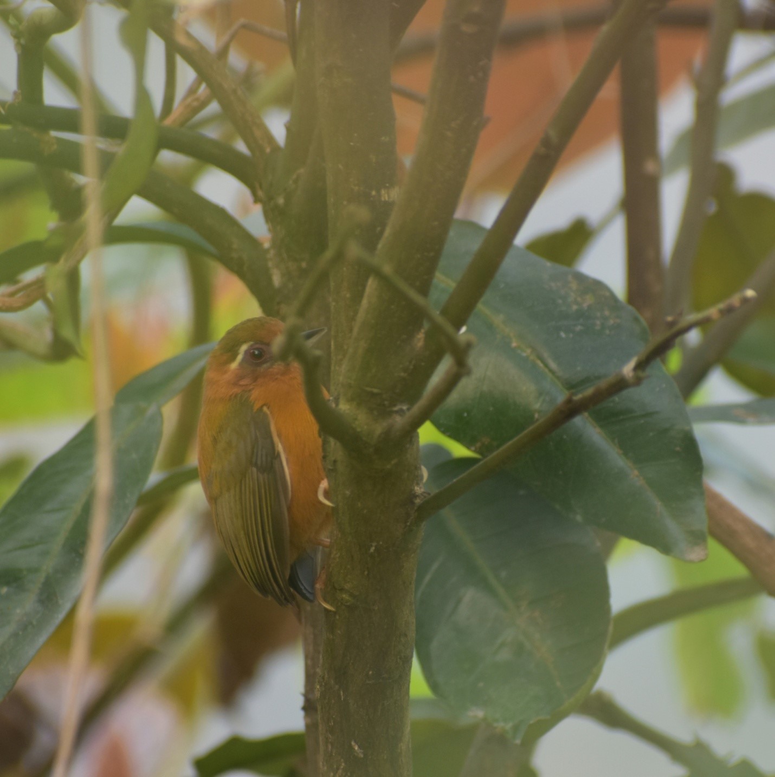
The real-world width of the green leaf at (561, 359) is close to 2.2 inches.
